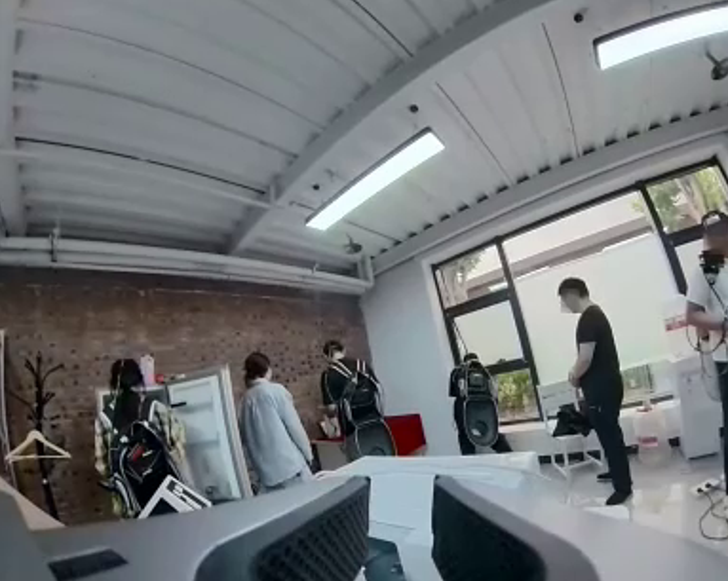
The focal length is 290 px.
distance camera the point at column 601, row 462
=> 177.4 centimeters from the camera.
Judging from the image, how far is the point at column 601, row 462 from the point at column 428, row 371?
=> Close to 220.1 centimeters.
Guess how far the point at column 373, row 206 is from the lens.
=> 291.1 centimeters.
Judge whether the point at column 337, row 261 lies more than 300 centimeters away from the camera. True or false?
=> true
